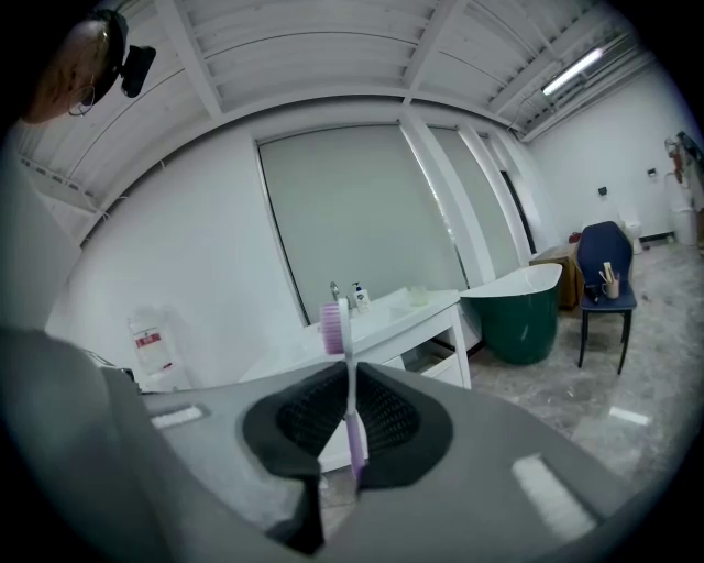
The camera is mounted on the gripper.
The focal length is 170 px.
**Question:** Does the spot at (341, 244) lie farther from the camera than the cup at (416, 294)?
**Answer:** yes

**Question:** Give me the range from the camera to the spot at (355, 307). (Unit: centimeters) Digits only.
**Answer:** 107.7

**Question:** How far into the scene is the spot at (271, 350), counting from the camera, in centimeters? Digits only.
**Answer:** 92.6

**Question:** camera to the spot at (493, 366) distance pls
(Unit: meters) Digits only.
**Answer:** 0.990

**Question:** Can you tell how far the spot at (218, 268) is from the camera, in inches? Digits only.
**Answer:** 36.7

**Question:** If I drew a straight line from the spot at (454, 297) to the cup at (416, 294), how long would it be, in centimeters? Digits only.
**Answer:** 18.6

